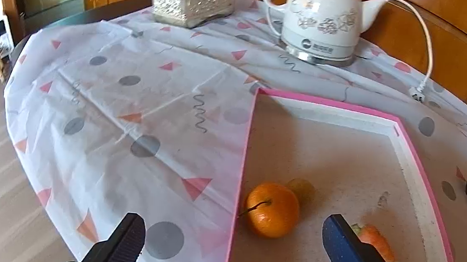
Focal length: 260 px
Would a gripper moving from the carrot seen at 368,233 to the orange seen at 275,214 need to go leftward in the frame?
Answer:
yes
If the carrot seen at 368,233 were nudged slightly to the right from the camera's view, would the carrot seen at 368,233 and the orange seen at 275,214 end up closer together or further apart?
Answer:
further apart
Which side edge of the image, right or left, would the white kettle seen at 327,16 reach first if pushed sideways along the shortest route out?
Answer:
right
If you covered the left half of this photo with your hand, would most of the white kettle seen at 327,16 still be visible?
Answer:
yes
